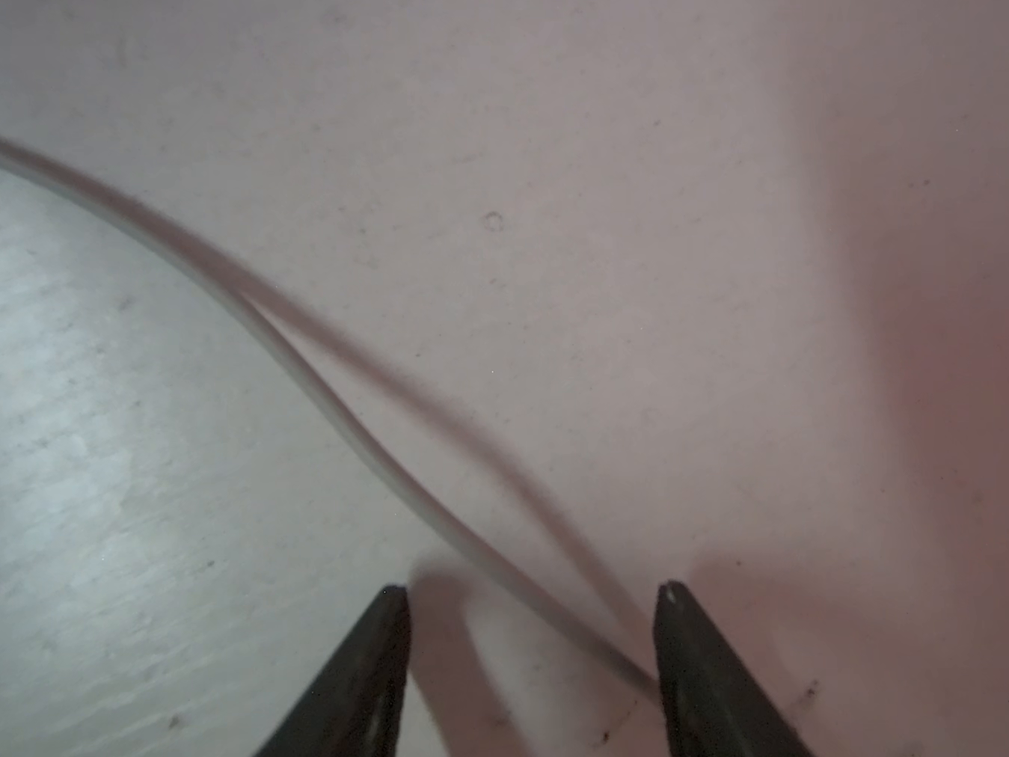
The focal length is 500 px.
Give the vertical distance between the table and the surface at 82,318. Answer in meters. About 0.000 m.
